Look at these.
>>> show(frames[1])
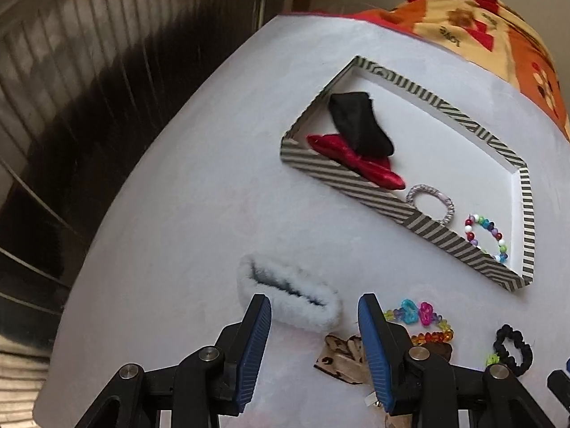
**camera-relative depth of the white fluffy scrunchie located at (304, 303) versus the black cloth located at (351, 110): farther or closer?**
Closer.

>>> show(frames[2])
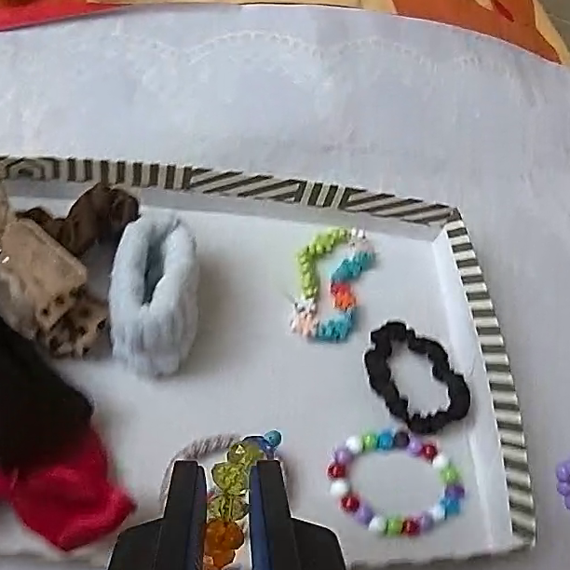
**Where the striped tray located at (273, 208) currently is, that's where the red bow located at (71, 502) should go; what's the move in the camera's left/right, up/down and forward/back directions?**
9.6 cm to the right, 15.2 cm up, 12.9 cm forward.

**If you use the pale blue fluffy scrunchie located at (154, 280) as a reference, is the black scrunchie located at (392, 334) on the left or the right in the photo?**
Right.

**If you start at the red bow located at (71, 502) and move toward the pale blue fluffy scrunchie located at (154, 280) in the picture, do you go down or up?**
Up.

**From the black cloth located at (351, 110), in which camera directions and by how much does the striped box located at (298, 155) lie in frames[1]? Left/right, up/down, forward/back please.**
5.7 cm to the left, 6.3 cm down, 2.8 cm back.

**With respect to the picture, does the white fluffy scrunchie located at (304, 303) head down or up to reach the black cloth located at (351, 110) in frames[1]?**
Up.

